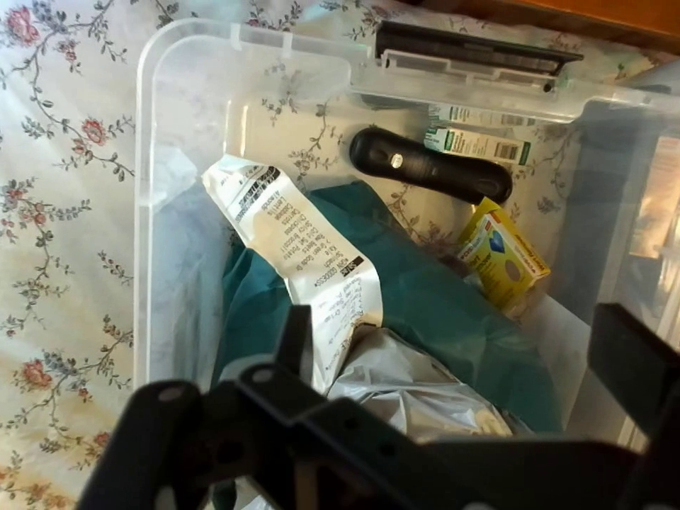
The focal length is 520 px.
For this image, determine the depth of the point at column 487, row 346. Answer in mm.
374 millimeters from the camera.
camera to the teal bag at column 439, row 297 distance pls
Answer in mm.
That's 375 millimeters.
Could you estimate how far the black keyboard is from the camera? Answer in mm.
I can't find the black keyboard in this picture.
Is there a yellow box in view? Write 1 for yes and 0 for no.
1
Is there a black oblong case in view? Write 1 for yes and 0 for no.
1
